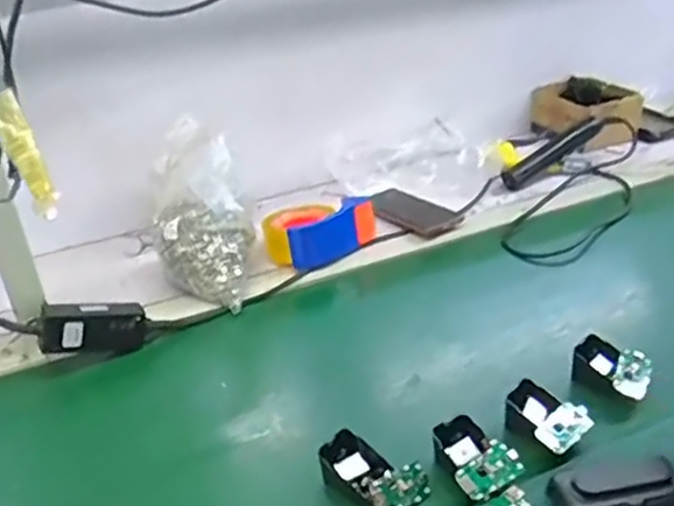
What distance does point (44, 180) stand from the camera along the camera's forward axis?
1.208ft

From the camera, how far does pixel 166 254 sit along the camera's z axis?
0.863 metres

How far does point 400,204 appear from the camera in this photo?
114.1 centimetres

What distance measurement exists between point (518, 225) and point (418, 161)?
24.0 centimetres

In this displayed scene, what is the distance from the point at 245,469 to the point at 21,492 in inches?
8.34

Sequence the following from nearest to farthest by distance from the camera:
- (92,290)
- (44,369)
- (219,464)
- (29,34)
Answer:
(219,464)
(44,369)
(92,290)
(29,34)

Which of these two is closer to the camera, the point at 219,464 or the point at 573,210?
the point at 219,464

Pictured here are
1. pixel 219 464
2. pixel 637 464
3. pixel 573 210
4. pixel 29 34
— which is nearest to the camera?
pixel 637 464

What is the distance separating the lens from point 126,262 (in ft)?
3.261

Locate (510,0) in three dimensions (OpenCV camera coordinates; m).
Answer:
(0.398, -0.582, 1.665)

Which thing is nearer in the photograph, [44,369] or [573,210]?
[44,369]

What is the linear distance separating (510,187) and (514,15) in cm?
72.7

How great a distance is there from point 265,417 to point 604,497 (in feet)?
1.073

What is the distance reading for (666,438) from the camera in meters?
0.671

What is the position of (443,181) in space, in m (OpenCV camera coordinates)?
(0.175, -0.117, 1.165)

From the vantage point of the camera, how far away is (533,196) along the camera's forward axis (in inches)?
44.10

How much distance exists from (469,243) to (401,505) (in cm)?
48.4

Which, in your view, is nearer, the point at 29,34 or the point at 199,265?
the point at 199,265

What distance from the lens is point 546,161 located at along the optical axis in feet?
3.906

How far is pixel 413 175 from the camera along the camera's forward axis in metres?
1.172

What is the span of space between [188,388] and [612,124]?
0.821m

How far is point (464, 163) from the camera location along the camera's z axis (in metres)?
1.194

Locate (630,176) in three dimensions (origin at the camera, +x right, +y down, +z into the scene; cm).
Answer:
(46.7, -12.0, 114.3)
